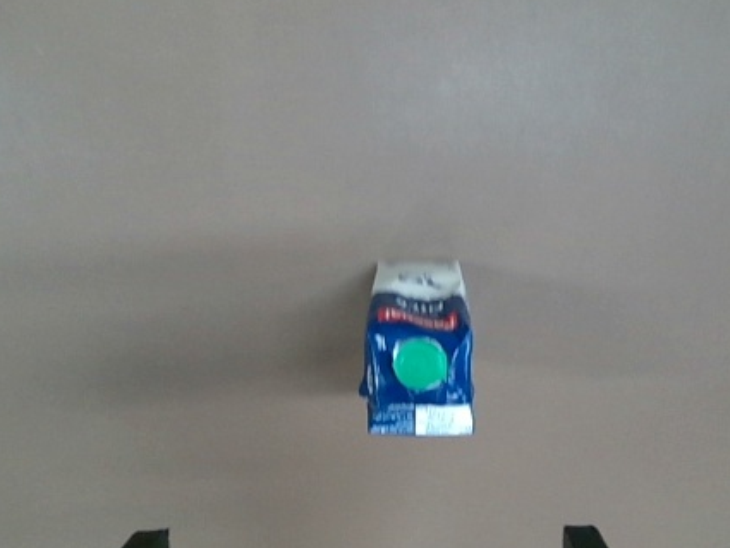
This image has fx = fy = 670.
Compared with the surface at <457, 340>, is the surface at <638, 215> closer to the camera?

Nope

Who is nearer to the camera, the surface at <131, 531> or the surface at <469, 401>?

surface at <469, 401>

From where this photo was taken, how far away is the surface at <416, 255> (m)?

0.609

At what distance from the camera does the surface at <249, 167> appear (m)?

0.604

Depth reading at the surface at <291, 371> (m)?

0.636

